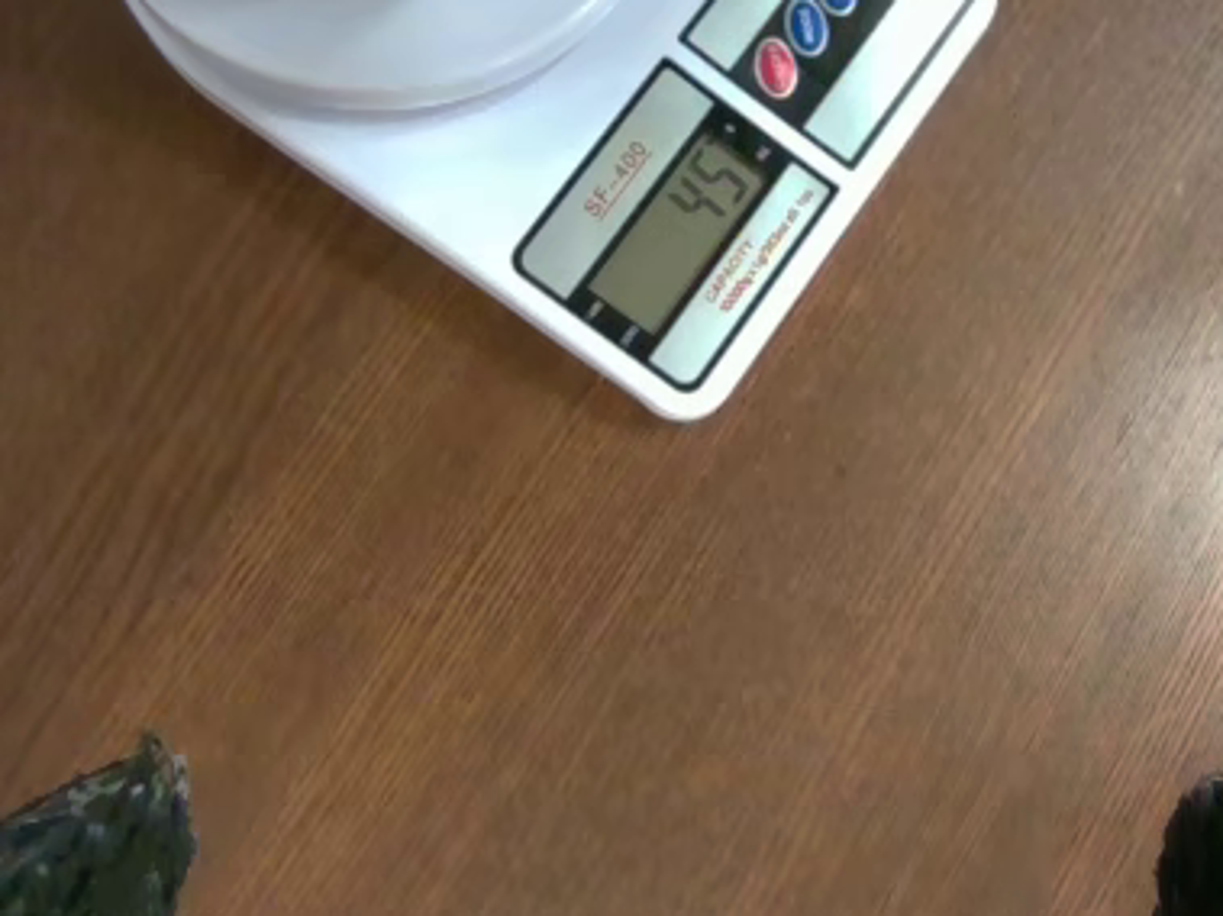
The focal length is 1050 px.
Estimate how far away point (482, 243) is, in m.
0.255
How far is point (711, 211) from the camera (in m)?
0.265
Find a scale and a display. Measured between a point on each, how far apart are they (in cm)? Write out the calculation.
Scale: at (614, 98), depth ≈ 26.3 cm
Display: at (650, 269), depth ≈ 26.1 cm
Difference across the image ≈ 4.5 cm
Depth difference = 26.3 − 26.1 = 0.2 cm
Total distance = √(difference across the image² + depth difference²) = √(4.5² + 0.2²) = 4.5 cm
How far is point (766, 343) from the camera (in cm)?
27.9
